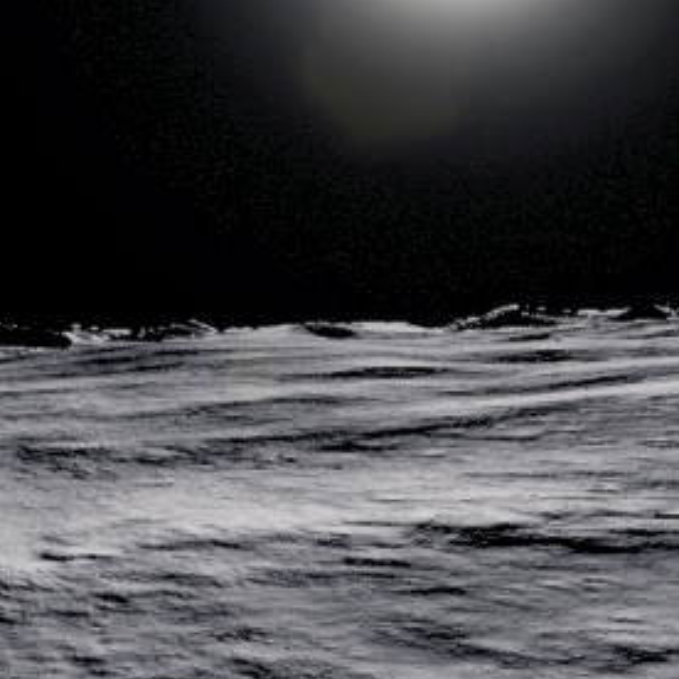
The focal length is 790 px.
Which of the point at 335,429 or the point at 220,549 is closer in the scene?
the point at 220,549

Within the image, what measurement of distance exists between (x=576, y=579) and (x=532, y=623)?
2613mm

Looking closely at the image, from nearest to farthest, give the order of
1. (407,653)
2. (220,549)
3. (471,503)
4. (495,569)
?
(407,653)
(495,569)
(220,549)
(471,503)

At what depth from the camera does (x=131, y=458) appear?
33.9 m

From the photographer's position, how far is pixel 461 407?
4275 centimetres

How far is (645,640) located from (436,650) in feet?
9.68

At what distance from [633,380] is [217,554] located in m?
39.4

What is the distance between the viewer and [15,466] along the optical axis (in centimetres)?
3177

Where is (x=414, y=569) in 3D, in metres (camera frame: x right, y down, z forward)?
(1.55, 4.84, 16.26)

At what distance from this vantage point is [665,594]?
13.9m

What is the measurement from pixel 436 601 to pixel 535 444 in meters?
16.9

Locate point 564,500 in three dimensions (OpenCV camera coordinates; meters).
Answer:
(5.79, 4.43, 21.65)

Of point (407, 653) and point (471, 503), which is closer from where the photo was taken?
point (407, 653)

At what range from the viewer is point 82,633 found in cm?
1264

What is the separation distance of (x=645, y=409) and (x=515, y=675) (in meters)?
25.7

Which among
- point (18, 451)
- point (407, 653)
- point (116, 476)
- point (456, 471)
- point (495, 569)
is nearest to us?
point (407, 653)

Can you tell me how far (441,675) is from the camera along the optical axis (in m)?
10.8

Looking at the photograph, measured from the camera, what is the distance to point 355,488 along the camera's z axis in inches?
1011

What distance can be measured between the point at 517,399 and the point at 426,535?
87.8ft

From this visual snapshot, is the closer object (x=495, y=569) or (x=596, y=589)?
(x=596, y=589)

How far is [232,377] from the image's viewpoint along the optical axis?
244ft

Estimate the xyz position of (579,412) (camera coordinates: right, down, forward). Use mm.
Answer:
(9911, 3498, 35945)

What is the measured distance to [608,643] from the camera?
38.6 feet
